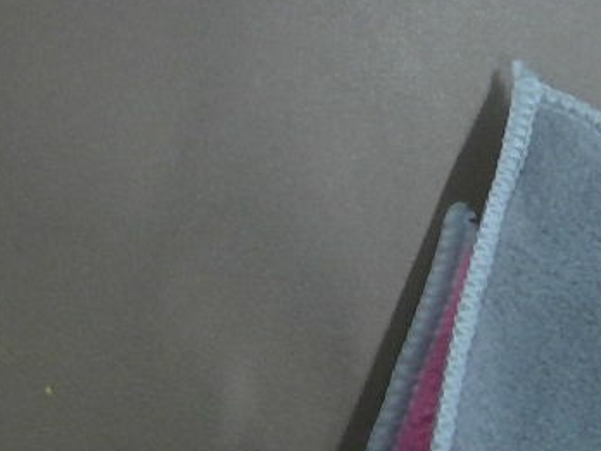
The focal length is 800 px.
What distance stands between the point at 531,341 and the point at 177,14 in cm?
10.9

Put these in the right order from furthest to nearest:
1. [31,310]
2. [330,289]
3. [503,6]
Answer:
1. [503,6]
2. [330,289]
3. [31,310]

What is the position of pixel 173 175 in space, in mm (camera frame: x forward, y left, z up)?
(159, 25, 10)

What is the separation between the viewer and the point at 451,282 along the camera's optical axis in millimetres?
182

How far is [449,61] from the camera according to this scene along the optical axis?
18.7 centimetres

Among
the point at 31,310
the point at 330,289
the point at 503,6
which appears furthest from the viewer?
the point at 503,6

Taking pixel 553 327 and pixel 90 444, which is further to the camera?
pixel 553 327

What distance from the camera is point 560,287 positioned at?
0.627 feet

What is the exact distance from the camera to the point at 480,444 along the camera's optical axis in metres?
0.181

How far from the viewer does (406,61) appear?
18.2 cm

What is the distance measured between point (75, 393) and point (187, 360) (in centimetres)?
2.1

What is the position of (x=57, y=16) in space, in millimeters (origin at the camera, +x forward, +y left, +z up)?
(150, 45, 39)

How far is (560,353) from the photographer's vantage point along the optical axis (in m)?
0.190

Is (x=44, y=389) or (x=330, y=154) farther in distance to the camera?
(x=330, y=154)

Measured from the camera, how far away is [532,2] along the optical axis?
19.8cm

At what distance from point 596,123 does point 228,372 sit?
0.112m

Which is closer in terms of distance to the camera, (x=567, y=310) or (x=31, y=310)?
(x=31, y=310)

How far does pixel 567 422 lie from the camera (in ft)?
0.624

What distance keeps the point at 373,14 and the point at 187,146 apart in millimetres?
54

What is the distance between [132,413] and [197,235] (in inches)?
1.40

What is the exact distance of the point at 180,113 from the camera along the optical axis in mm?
160

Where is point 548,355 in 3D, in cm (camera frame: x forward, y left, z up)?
(18.9, -5.9, -3.1)

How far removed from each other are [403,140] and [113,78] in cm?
6.6
